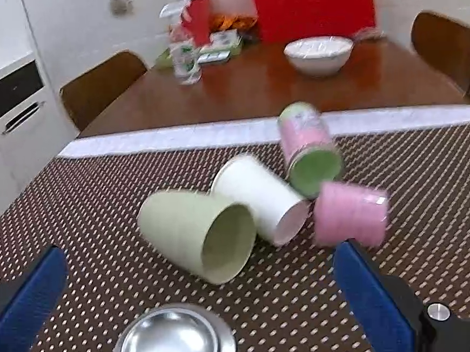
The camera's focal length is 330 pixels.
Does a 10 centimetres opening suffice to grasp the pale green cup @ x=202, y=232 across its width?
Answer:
Yep
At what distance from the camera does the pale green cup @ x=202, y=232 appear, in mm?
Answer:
273 millimetres
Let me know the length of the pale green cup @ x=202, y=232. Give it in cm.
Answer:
12.1 centimetres
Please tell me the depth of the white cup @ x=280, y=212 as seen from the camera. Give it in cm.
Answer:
30.8 centimetres
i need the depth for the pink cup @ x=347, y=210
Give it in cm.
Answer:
27.9 centimetres
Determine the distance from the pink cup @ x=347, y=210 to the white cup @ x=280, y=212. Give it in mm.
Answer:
64 millimetres
